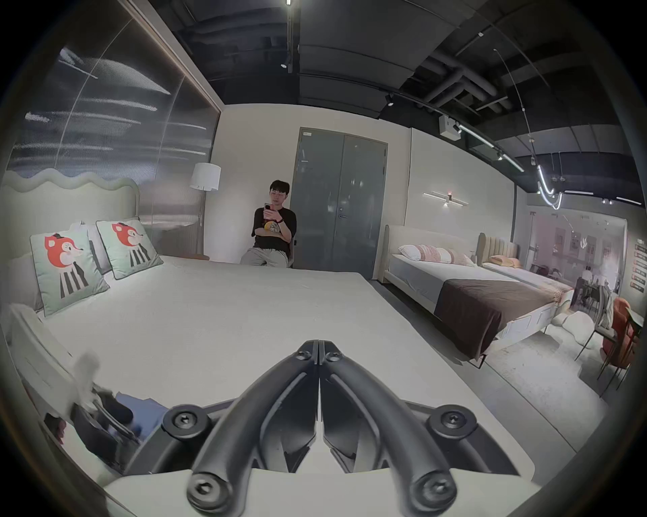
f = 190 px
how far away is pixel (449, 268) from the camera in this shot
Tell me briefly.
Roughly 214 cm.
how far away is pixel (189, 174) from the camera in this shot
Tell me briefly.
Roughly 197 cm.
how far away is pixel (270, 150) from the camera in this shot
Tell me briefly.
Roughly 253 cm.
how far away is the open bed at (217, 332) from the camera in this shot
Tell me briefly.
Roughly 50 cm.
how far away is pixel (343, 399) from the camera in this shot
Tell me briefly.
Roughly 7 cm.
how far away is pixel (265, 236) from the camera in this shot
Tell me briefly.
Roughly 175 cm.
